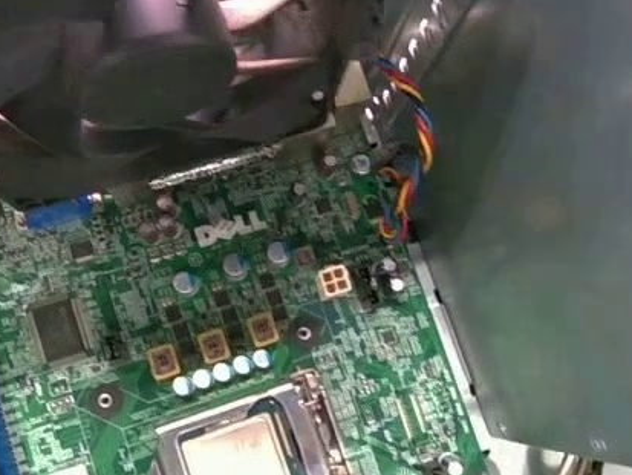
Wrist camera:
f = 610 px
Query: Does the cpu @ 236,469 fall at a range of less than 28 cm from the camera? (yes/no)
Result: Yes
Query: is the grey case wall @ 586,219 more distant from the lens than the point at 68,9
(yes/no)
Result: Yes
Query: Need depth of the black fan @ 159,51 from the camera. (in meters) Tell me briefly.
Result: The depth of the black fan @ 159,51 is 0.124 m.
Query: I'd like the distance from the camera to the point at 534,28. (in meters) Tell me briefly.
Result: The estimated depth of the point at 534,28 from the camera is 0.143 m.
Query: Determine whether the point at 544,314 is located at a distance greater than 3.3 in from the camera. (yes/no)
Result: Yes
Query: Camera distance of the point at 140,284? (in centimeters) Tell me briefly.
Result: In camera coordinates, the point at 140,284 has a depth of 22.2 cm.
